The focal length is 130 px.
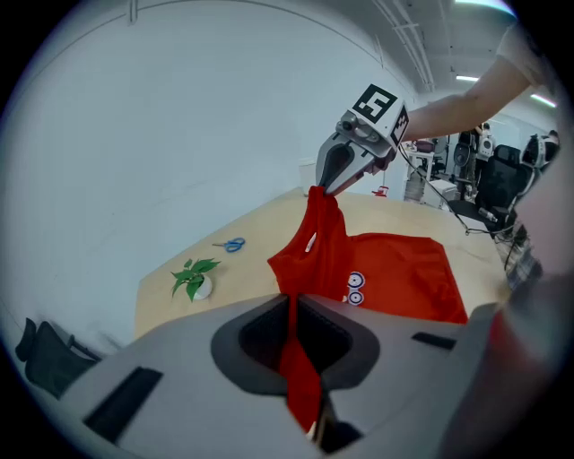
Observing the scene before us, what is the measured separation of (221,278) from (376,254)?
399 millimetres

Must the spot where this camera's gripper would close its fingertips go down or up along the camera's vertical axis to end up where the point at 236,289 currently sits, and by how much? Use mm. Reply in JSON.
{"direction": "down", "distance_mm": 93}

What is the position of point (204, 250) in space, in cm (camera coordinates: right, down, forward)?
(-33.2, 8.6, 46.6)

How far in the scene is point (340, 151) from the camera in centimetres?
21.5

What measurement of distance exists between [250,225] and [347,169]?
450 millimetres

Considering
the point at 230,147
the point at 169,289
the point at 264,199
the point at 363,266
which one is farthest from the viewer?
the point at 264,199

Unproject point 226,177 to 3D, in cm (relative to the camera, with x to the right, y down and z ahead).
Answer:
(-31.8, -25.1, 61.7)

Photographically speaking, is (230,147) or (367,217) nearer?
(367,217)

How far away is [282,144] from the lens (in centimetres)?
73.0

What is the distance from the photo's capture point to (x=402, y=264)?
24.7 centimetres

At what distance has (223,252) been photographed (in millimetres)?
431

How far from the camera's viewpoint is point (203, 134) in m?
0.477

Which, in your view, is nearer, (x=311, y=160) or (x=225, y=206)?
(x=311, y=160)

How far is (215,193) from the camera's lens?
0.610m

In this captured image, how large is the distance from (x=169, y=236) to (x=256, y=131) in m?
0.688

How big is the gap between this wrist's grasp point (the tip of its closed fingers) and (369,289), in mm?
198

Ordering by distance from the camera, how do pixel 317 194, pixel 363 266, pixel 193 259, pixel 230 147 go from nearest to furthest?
pixel 317 194, pixel 363 266, pixel 193 259, pixel 230 147

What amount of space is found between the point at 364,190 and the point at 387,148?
4.792 feet

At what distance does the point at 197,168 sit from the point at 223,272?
1.628 ft

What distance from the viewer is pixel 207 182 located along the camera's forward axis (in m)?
0.570

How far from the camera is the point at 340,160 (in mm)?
228

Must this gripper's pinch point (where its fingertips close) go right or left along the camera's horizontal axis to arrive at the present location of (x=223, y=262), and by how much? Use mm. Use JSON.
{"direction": "left", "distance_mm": 215}

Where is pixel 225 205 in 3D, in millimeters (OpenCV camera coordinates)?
(-338, -117, 662)

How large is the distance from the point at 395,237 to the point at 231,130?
784 mm

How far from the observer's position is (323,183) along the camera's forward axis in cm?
22.3

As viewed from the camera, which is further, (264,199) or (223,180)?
(264,199)

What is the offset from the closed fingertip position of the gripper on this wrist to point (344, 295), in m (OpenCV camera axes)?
(0.093, 0.072, 0.118)
